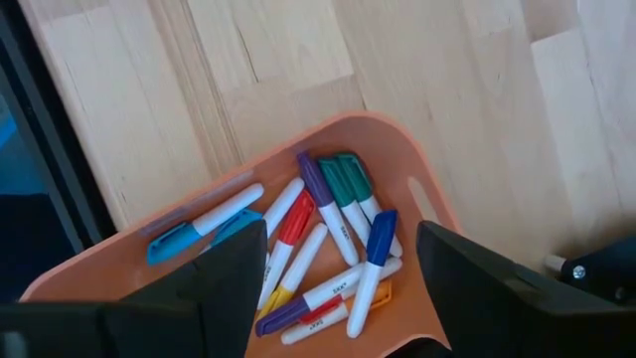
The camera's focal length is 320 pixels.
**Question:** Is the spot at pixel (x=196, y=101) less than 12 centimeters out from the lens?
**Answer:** No.

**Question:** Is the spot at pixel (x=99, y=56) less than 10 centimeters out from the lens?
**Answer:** No.

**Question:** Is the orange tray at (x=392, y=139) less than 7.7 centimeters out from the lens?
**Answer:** No.

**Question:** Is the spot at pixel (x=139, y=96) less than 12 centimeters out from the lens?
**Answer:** No.

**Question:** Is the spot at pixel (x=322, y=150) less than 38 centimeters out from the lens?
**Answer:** Yes.

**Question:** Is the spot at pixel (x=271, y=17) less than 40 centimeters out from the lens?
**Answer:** Yes.

